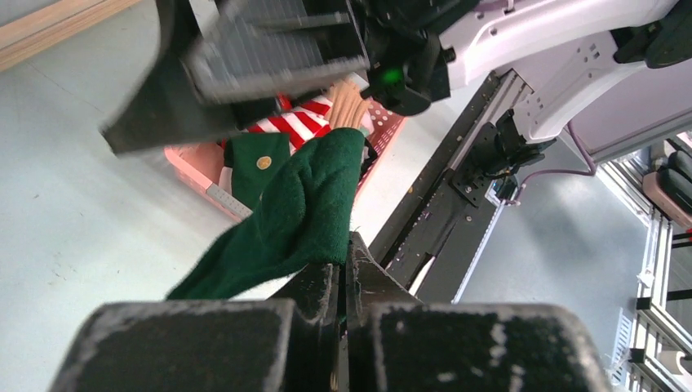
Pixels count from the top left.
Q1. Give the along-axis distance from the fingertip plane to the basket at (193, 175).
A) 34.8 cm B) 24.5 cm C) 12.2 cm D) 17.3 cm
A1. D) 17.3 cm

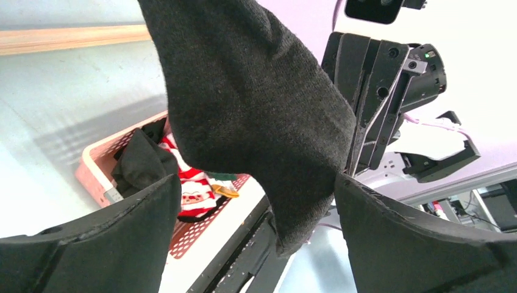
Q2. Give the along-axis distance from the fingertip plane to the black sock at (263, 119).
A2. 2.5 cm

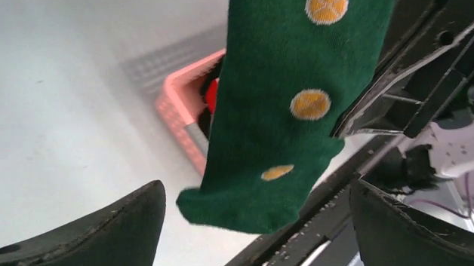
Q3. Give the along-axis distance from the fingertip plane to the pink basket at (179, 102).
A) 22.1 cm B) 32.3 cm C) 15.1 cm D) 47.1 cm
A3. A) 22.1 cm

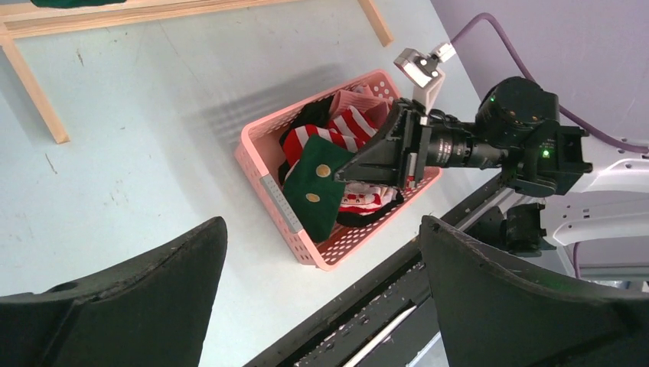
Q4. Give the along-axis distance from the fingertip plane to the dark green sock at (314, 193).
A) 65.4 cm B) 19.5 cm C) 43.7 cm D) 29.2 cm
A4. B) 19.5 cm

